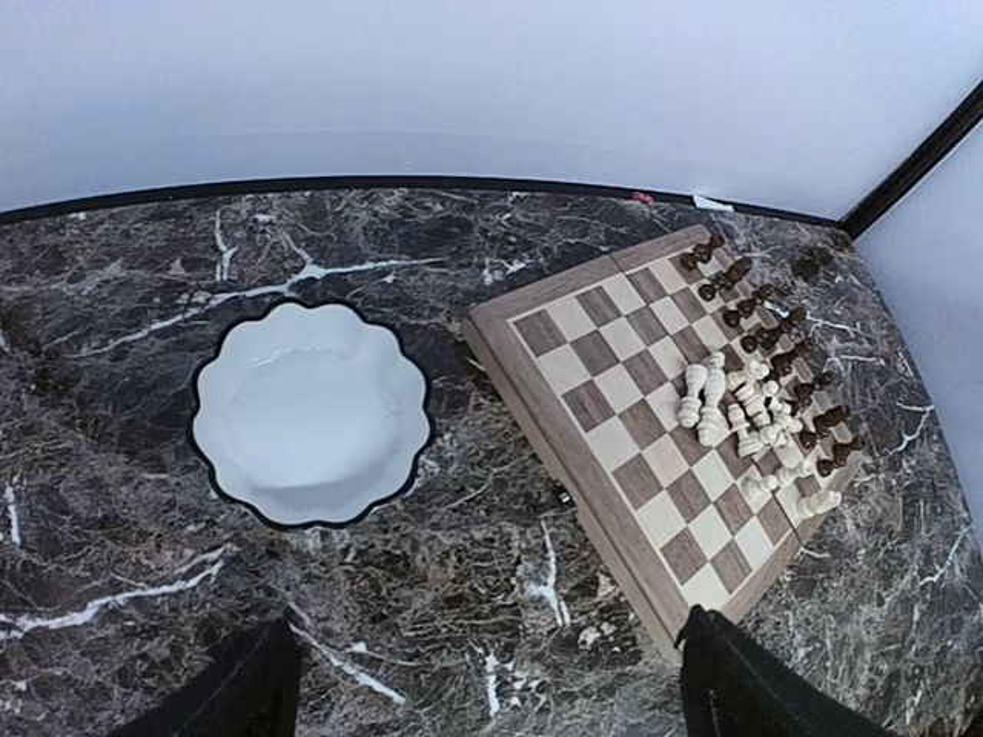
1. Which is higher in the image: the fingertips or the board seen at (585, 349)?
The board seen at (585, 349).
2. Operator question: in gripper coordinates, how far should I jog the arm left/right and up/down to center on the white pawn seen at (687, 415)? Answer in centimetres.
Right by 14.5 cm, then down by 8.7 cm.
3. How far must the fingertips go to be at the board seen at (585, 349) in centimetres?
Roughly 29.9 cm.
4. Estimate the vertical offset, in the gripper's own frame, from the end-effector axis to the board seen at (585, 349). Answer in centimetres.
Down by 5.0 cm.
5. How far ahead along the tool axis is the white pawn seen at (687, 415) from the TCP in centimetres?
Roughly 25.1 cm.
